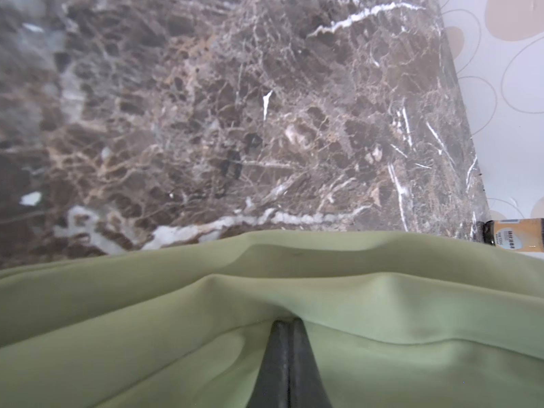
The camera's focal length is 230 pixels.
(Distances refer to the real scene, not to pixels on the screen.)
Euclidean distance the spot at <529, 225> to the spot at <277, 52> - 402 millimeters
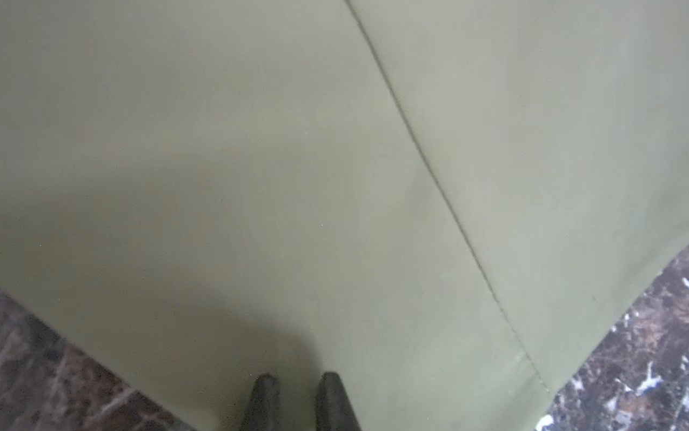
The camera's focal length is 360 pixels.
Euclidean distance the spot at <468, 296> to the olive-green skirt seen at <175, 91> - 101 millimeters
